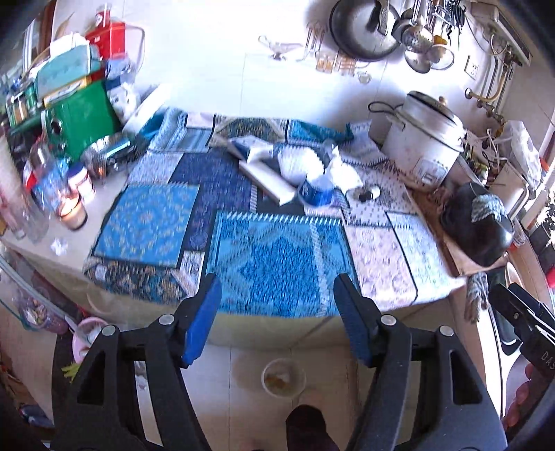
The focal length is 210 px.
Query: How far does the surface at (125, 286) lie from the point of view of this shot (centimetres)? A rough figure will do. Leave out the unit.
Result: 27
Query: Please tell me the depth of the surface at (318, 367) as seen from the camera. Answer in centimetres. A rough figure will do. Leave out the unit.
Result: 82
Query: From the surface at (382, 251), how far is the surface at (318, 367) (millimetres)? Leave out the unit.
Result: 745
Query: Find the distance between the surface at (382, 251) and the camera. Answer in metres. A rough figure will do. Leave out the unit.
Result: 0.39
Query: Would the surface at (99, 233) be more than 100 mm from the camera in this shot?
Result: yep
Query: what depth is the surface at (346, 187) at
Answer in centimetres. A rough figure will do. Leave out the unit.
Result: 49
